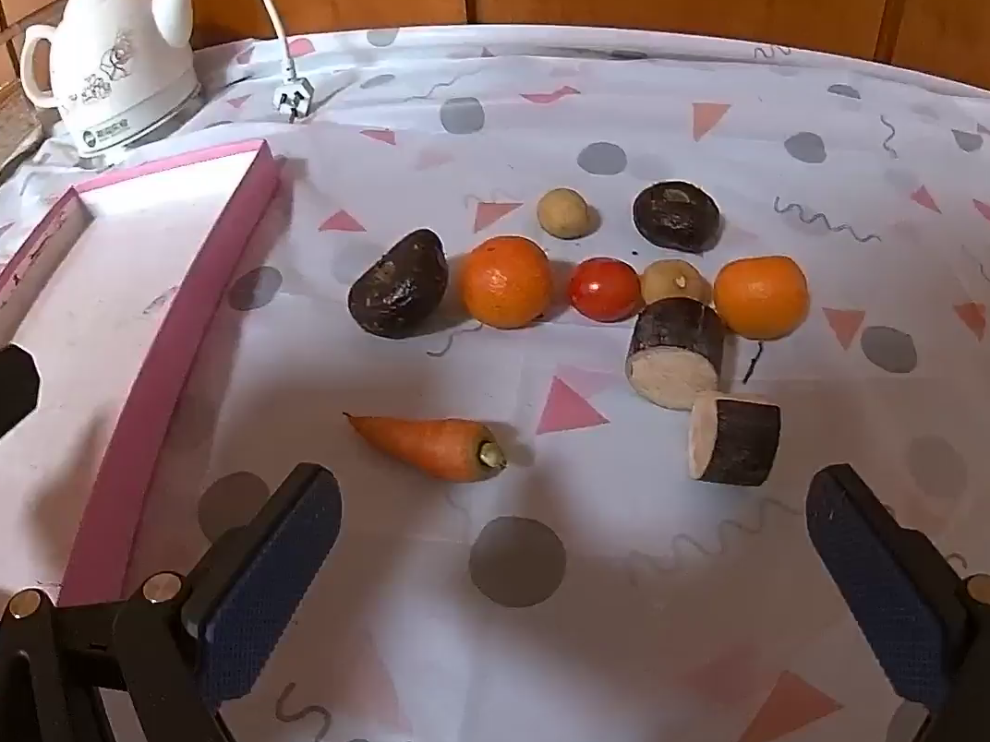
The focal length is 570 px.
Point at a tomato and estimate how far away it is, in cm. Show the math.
Pixel: (602, 284)
Edges: (569, 294), (639, 285)
Size in the image = √((639 - 569)² + (294 - 285)²) = 71 px
True size ≈ 2.9 cm
Depth = focal length × true size / size in the image = 570 × 2.9 / 71 = 23.3 cm
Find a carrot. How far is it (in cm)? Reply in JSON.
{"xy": [458, 451], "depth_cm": 17.4}
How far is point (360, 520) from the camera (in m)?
0.169
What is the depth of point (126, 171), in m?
0.297
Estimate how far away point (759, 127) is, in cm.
34.8
